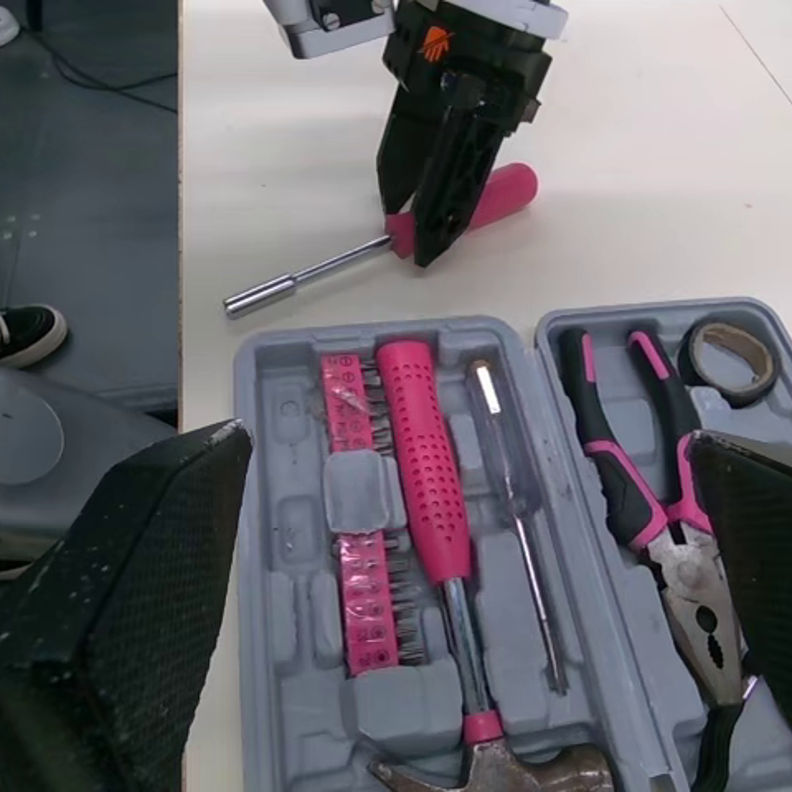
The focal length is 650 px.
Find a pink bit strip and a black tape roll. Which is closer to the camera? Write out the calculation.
Pink bit strip: pixel (363, 556), depth ≈ 22.9 cm
Black tape roll: pixel (726, 337), depth ≈ 30.1 cm
Compare the depths: 22.9 < 30.1
Closer: pink bit strip
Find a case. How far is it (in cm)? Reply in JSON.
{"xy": [315, 721], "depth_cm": 20.7}
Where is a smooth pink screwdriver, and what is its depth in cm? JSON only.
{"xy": [510, 188], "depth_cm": 34.0}
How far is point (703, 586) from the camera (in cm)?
23.4
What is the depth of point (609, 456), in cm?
25.6
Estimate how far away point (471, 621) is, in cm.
22.5
